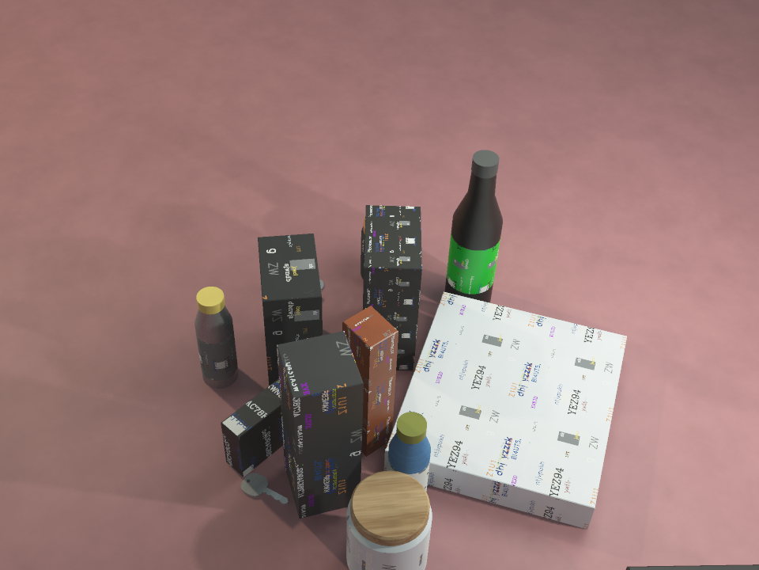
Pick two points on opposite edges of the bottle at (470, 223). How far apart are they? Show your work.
True size ≈ 5.8 cm
Edges: (452, 221), (501, 228)
Size in the image = √((501 - 452)² + (228 - 221)²) = 49 px
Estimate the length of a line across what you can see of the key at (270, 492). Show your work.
True size ≈ 5.5 cm
Edges: (244, 480), (287, 501)
Size in the image = √((287 - 244)² + (501 - 480)²) = 48 px
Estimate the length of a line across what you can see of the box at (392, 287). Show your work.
True size ≈ 6.3 cm
Edges: (363, 287), (420, 288)
Size in the image = √((420 - 363)² + (288 - 287)²) = 57 px
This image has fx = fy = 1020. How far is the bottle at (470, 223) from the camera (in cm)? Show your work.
Depth = focal length × true size / size in the image = 1020 × 5.8 / 49 = 120.7 cm
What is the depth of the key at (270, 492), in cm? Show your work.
Depth = focal length × true size / size in the image = 1020 × 5.5 / 48 = 116.9 cm
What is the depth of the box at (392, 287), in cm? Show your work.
Depth = focal length × true size / size in the image = 1020 × 6.3 / 57 = 112.7 cm
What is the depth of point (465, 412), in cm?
113.6
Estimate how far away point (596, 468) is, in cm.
109.1
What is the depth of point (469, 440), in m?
1.11
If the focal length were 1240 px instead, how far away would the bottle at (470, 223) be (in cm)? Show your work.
Depth = focal length × true size / size in the image = 1240 × 5.8 / 49 = 146.8 cm
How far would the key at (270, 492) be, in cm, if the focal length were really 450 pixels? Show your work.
Depth = focal length × true size / size in the image = 450 × 5.5 / 48 = 51.6 cm
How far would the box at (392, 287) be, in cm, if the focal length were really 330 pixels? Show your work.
Depth = focal length × true size / size in the image = 330 × 6.3 / 57 = 36.5 cm
